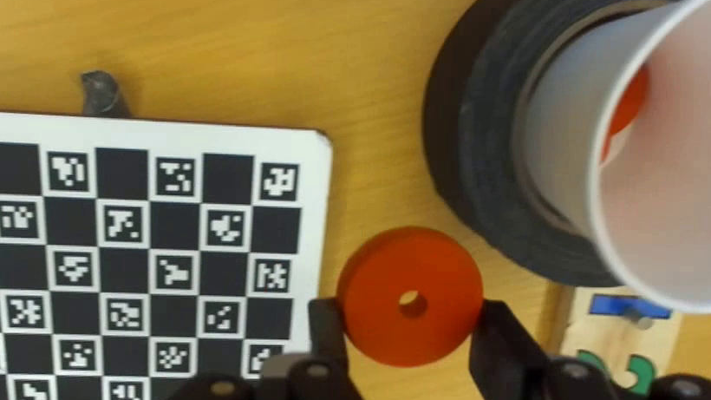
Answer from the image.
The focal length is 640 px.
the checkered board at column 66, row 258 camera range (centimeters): 25.3
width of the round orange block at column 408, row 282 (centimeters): 3.5
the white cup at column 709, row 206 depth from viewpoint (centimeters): 21.4
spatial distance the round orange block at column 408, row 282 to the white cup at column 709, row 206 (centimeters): 12.7
